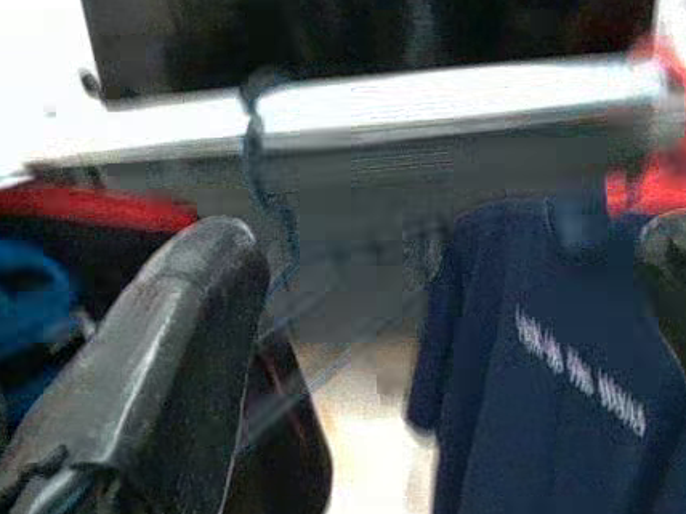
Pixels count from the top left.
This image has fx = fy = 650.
For the log: distance between the surface at 624,71 and the surface at 143,309? No need to be exact. Tell me briefly. -> Around 34 cm, point to point.
I want to know how far the surface at 111,370 is from the camera. No need to be exact. Tell me briefly. -> Close to 6 cm.
what is distance of the surface at 18,325 to the camera
No need to be exact. Tell me briefly. -> Its depth is about 39 cm.
Compute the norm of the vector from the surface at 353,108 to the surface at 58,319. No need to be exact. Tell me briefly. -> Approximately 23 cm.
How far are the surface at 18,325 and the surface at 659,247 from each other? No need to be exact. Tell me briefly. -> It comes to 39 cm.
Depth of the surface at 659,247 from the viewer? No need to be exact. Tell me briefly. -> It's 9 cm away.
In this image, which is closer: the surface at 58,319 or the surface at 624,71? Tell me briefly. -> It looks like the surface at 624,71 is nearer.
